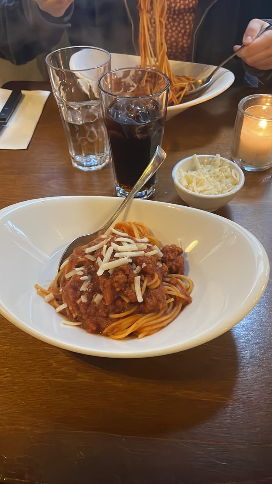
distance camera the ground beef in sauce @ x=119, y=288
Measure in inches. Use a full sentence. The camera sees the ground beef in sauce @ x=119, y=288 at a depth of 14.6 in.
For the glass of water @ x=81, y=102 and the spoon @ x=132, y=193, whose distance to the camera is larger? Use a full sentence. Depth comparison of the glass of water @ x=81, y=102 and the spoon @ x=132, y=193: the farther is the glass of water.
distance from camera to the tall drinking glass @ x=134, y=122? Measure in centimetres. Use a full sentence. From the lens, the tall drinking glass @ x=134, y=122 is about 47.0 cm away.
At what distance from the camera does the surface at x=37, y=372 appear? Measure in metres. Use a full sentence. Relative to the camera, the surface at x=37, y=372 sits at a depth of 0.367 m.
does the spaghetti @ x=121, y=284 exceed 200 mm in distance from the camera Yes
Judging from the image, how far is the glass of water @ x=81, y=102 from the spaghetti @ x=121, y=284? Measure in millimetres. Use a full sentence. In the real scene, the glass of water @ x=81, y=102 and the spaghetti @ x=121, y=284 are separated by 285 mm, point to point.
